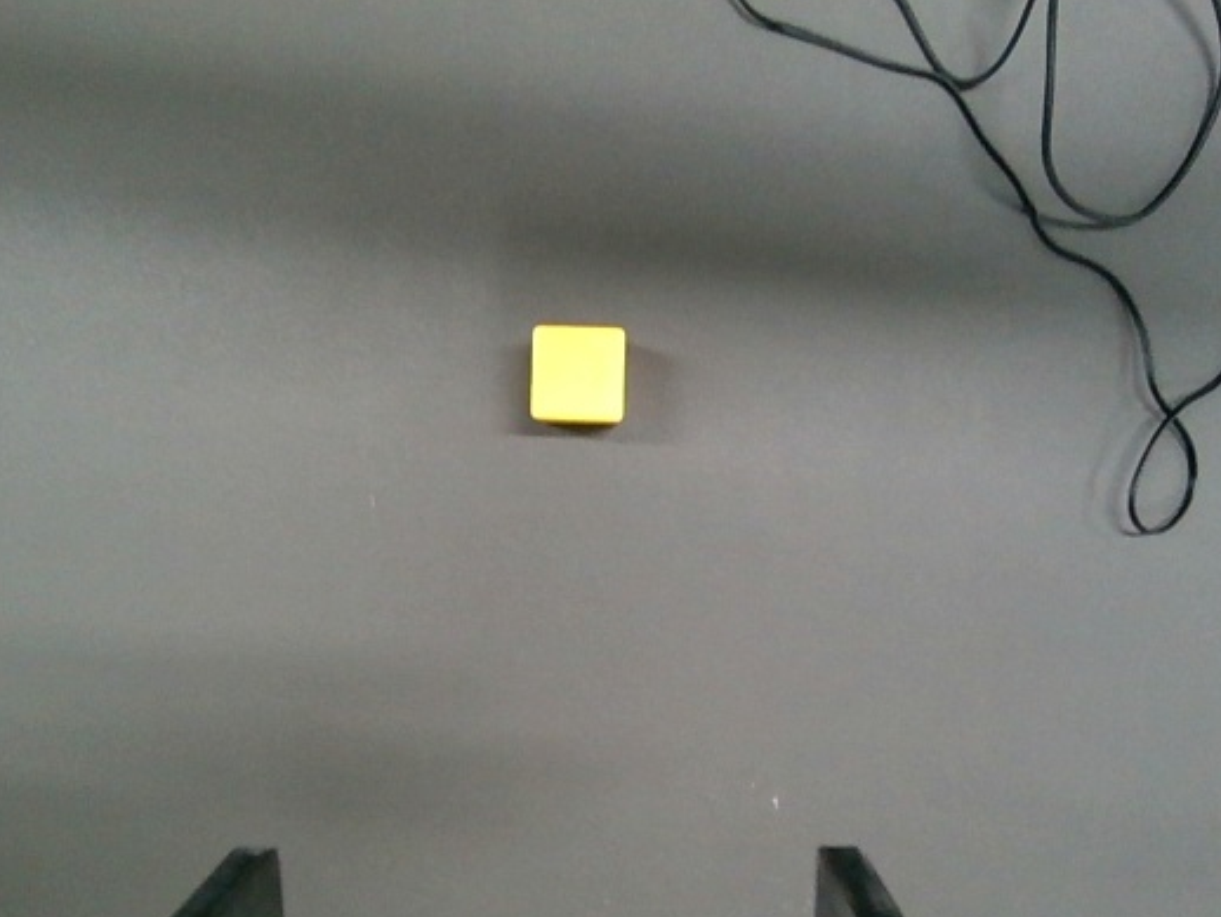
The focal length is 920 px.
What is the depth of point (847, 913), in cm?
12.8
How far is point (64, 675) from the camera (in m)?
0.559
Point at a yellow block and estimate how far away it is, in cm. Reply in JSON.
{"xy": [576, 359], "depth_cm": 49.6}
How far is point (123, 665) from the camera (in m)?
0.558
